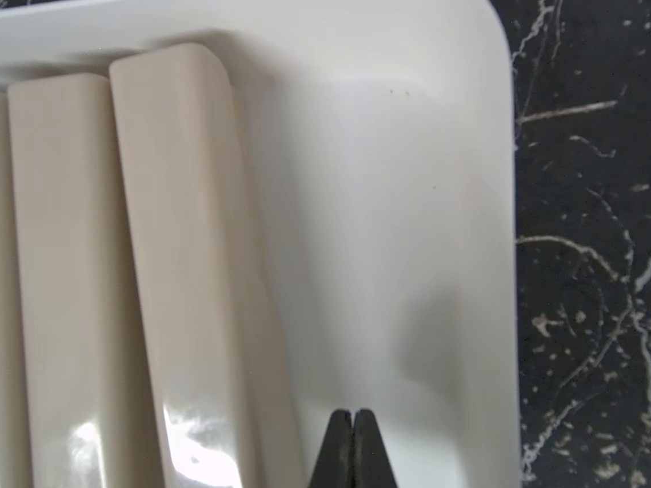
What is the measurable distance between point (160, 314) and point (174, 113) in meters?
0.046

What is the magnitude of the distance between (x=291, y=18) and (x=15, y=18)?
7.1 centimetres

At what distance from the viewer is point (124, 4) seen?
0.317 ft

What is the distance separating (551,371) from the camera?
112 millimetres

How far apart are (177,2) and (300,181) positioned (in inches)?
2.25

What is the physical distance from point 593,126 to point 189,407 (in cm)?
13.2

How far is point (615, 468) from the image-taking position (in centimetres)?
10.9

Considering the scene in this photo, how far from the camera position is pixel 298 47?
0.364ft

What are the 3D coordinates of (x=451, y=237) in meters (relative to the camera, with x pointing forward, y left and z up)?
(0.117, -0.040, 0.002)

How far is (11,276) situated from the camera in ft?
0.355

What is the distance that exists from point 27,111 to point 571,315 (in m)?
0.158

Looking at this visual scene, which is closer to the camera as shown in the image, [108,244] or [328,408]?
[108,244]

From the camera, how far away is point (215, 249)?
96 mm

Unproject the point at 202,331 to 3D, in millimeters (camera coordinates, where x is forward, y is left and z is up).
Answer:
(97, 29, -19)

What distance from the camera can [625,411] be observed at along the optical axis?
0.352ft

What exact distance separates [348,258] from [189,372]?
54mm

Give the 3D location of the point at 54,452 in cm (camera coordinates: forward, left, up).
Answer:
(10.9, 6.8, -4.8)

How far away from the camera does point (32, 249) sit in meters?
0.106

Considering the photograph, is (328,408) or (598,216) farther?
(328,408)

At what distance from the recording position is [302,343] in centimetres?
13.0
